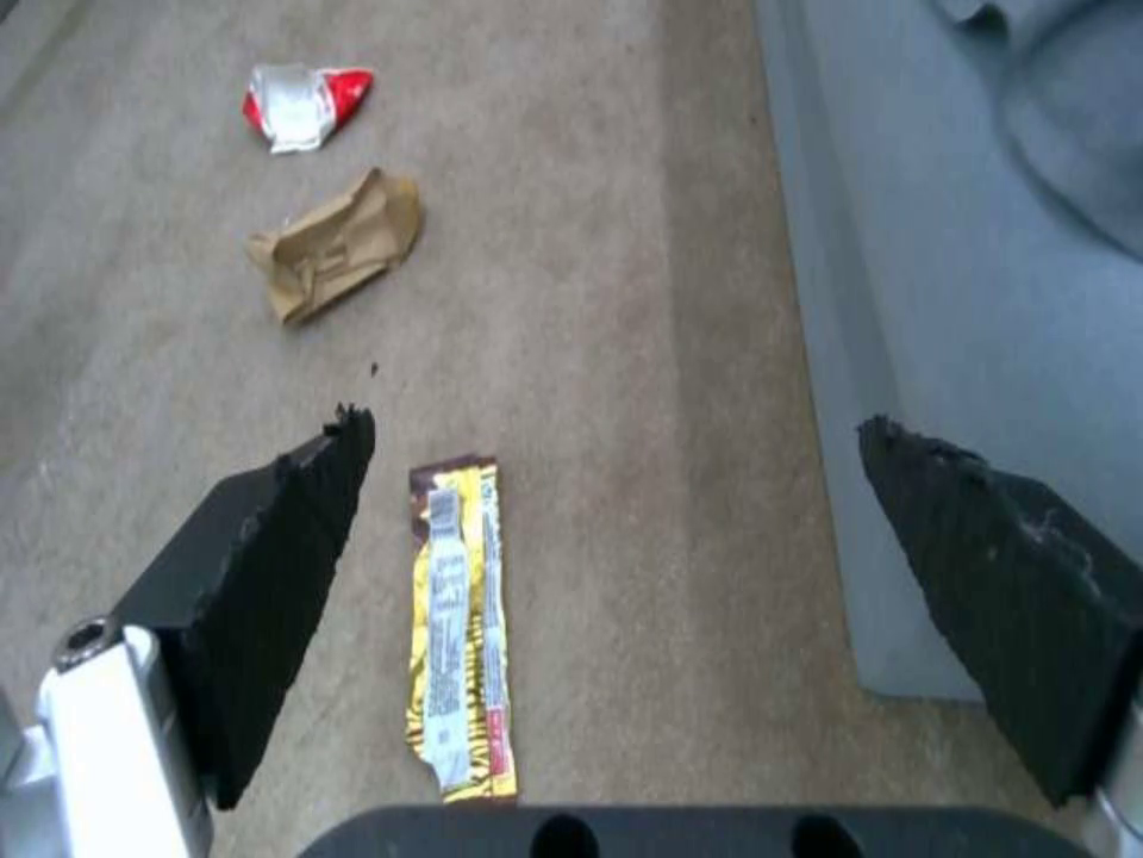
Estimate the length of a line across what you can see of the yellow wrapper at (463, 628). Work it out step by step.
Actual size ≈ 7.2 cm
Endpoints: (412, 632), (504, 626)
Size in pixels = √((504 − 412)² + (632 − 626)²) = 92 px
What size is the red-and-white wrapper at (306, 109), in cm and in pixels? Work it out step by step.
Actual size ≈ 14.7 cm
Endpoints: (243, 109), (356, 109)
Size in pixels = 356 − 243 = 113 px
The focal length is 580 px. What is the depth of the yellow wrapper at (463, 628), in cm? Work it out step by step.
Depth = focal length × actual size ÷ size in pixels = 580 × 7.2 ÷ 92 = 45.4 cm
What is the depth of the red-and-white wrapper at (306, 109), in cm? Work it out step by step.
Depth = focal length × actual size ÷ size in pixels = 580 × 14.7 ÷ 113 = 75.5 cm
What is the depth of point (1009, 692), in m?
0.087
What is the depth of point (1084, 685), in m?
0.075
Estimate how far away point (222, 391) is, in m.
0.588
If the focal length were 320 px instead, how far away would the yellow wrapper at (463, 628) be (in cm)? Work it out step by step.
Depth = focal length × actual size ÷ size in pixels = 320 × 7.2 ÷ 92 = 25.0 cm
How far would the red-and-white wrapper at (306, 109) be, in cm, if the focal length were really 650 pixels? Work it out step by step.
Depth = focal length × actual size ÷ size in pixels = 650 × 14.7 ÷ 113 = 84.6 cm
